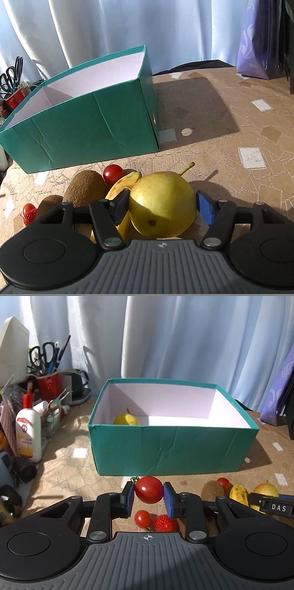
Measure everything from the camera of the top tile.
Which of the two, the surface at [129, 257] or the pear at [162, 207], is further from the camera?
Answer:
pear at [162, 207]
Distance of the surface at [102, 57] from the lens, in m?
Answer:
0.328
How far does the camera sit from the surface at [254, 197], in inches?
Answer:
6.1
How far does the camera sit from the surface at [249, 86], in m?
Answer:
0.316
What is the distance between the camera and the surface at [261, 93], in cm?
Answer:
28.8
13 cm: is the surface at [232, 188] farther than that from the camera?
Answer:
yes
